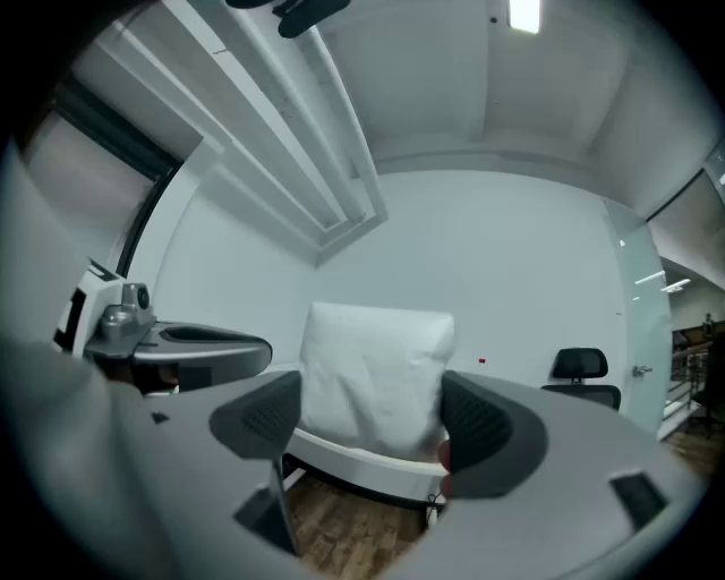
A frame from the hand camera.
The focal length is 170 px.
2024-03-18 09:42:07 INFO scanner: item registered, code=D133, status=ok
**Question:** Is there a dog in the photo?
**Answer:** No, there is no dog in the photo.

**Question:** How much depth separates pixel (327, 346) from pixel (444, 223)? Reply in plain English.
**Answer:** The depth offset of pixel (444, 223) relative to pixel (327, 346) is 98.4 cm.

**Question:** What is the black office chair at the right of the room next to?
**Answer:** The glass door

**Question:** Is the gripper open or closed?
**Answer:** The gripper is open.

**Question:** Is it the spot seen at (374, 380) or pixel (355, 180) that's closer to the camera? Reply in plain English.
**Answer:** In the depth comparison of the spot seen at (374, 380) and pixel (355, 180), the closer one is the spot seen at (374, 380).

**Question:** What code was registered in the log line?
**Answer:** The registered code was D133.

